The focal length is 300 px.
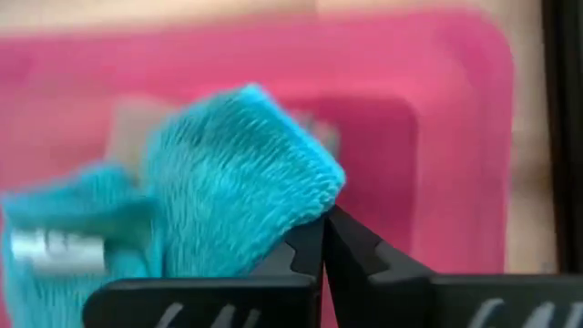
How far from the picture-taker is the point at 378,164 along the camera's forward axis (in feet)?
0.492

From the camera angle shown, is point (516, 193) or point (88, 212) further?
point (516, 193)

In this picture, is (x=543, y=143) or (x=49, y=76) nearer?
(x=543, y=143)

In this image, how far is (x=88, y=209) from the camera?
11.7cm

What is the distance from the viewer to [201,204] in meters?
0.106

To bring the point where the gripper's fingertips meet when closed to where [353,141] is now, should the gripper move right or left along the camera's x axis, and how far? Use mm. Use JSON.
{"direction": "right", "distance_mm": 20}

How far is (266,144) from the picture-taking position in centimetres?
10.3

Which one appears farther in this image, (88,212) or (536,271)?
(536,271)

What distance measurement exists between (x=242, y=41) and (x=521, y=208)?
16.4 centimetres

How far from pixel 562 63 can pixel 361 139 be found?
9.5 cm

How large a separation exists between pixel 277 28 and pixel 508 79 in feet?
0.383

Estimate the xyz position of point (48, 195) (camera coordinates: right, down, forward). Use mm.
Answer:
(-104, 13, 123)

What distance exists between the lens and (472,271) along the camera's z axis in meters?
0.143

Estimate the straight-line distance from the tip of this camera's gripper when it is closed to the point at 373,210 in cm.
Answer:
5.2

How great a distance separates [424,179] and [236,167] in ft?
0.313

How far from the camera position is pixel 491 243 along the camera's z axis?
0.141 meters

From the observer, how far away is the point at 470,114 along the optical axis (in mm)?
142

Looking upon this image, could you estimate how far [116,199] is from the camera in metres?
0.117

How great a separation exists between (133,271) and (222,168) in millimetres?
55

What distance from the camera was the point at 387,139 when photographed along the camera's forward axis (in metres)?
0.149

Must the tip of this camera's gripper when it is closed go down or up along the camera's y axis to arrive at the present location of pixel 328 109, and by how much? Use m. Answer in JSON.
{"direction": "up", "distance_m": 0.047}

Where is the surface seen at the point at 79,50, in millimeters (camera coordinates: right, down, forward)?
(-133, -71, 181)

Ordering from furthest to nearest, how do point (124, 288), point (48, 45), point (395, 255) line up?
1. point (48, 45)
2. point (395, 255)
3. point (124, 288)

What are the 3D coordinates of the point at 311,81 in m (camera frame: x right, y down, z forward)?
(0.009, -0.044, 0.155)

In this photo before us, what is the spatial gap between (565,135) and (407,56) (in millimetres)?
79

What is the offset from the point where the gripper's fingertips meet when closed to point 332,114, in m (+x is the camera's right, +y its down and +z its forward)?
(0.009, -0.045, 0.045)

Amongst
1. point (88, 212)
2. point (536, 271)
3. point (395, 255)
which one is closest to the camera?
point (395, 255)
